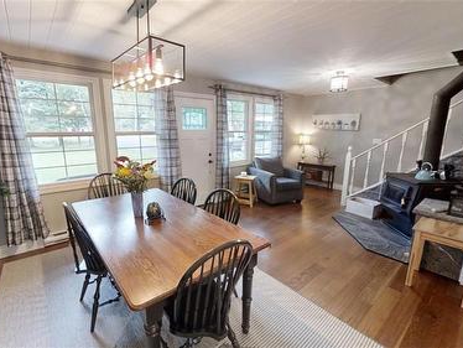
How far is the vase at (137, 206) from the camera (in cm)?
191.9
